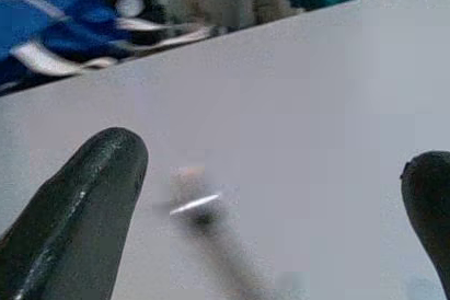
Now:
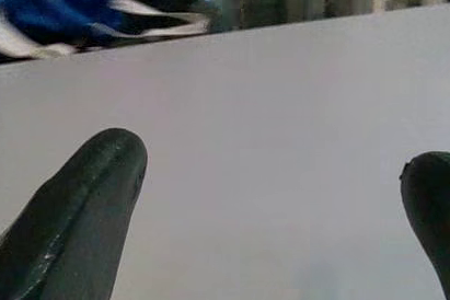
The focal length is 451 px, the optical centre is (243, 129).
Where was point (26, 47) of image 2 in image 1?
[66, 67]
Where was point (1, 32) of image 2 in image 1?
[41, 56]
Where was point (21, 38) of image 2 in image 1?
[59, 60]
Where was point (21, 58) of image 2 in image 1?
[63, 76]
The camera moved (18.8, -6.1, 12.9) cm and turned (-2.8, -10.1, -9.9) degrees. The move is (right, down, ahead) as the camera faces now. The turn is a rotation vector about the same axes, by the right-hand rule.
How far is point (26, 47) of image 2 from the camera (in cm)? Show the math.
Same point in image 1: (66, 67)
Lens distortion: small
Without the rotation = (66, 67) rotated by (2.8, 10.1, 9.9) degrees = (165, 26)
Shift in x = 165 - 26 = 139 px
Pixels from centre = 165 - 243 = -78 px
Depth = (focal length * move right - pixels from centre * move ahead) / shift = (451 * 18.8 - (-78) * 12.9) / 139 = (8478.8 - (-1006.2)) / 139 = 9485 / 139 = 68.2 cm
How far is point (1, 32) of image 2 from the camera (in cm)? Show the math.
Same point in image 1: (41, 56)
Lens distortion: small
Without the rotation = (41, 56) rotated by (2.8, 10.1, 9.9) degrees = (145, 13)
Shift in x = 145 - 1 = 144 px
Pixels from centre = 145 - 243 = -98 px
Depth = (focal length * move right - pixels from centre * move ahead) / shift = (451 * 18.8 - (-98) * 12.9) / 144 = (8478.8 - (-1264.2)) / 144 = 9743 / 144 = 67.7 cm
